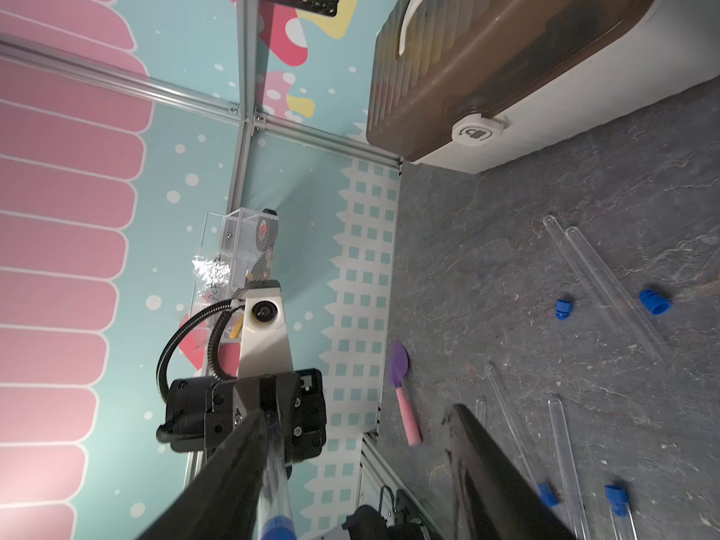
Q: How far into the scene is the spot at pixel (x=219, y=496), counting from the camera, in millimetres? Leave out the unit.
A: 70
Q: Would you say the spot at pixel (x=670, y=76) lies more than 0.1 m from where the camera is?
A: Yes.
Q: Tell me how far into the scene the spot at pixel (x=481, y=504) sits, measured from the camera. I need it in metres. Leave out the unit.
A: 0.079
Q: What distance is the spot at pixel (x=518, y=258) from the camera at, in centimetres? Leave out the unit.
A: 44.2
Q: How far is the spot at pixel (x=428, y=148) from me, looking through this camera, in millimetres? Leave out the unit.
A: 446
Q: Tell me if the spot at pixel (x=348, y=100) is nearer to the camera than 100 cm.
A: Yes.
